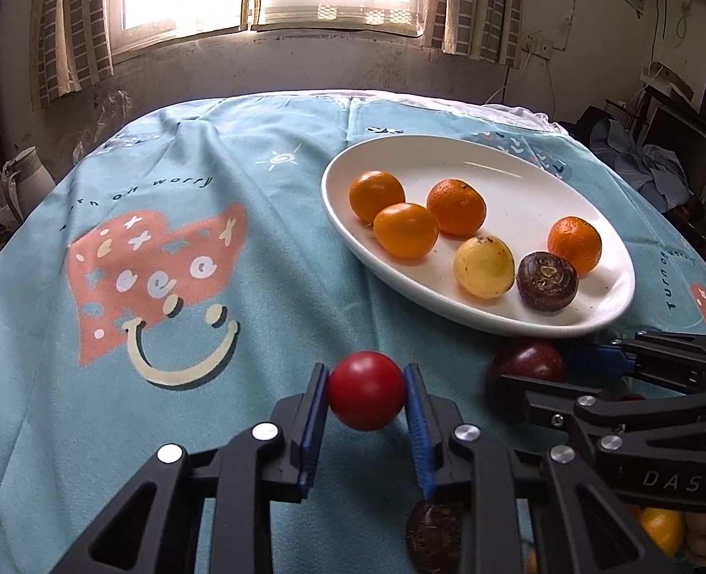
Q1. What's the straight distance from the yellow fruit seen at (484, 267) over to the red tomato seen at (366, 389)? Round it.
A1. 0.10 meters

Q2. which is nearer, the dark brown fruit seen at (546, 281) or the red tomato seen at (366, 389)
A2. The red tomato

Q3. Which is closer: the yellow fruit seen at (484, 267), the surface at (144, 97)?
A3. The yellow fruit seen at (484, 267)

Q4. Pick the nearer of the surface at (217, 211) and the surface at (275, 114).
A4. The surface at (217, 211)

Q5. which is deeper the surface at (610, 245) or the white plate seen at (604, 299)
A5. The surface at (610, 245)

